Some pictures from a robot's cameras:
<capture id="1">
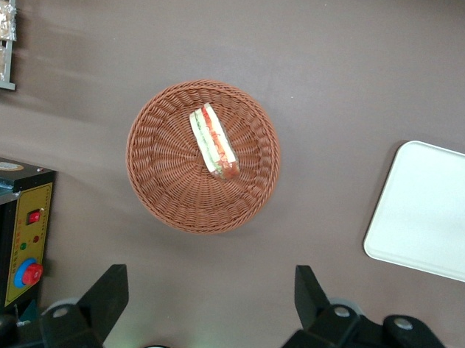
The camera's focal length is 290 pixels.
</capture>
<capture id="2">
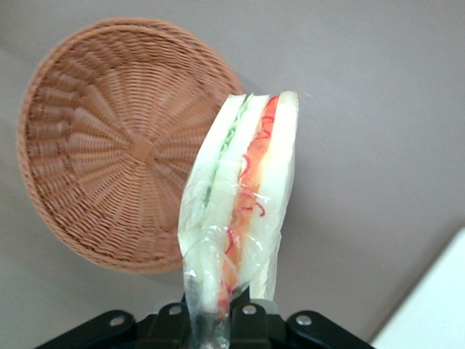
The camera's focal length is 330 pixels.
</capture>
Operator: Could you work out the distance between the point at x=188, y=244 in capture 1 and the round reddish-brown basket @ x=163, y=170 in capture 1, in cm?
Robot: Close to 17.4 centimeters.
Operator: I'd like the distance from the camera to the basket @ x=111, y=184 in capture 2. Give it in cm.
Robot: I'd say 43.0 centimeters.
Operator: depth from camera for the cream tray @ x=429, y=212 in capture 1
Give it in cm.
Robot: Close to 60.8 centimeters.
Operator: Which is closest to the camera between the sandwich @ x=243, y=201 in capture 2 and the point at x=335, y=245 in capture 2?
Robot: Pretty sure it's the sandwich @ x=243, y=201 in capture 2.
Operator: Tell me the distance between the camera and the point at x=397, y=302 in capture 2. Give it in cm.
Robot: The depth is 39.8 centimeters.
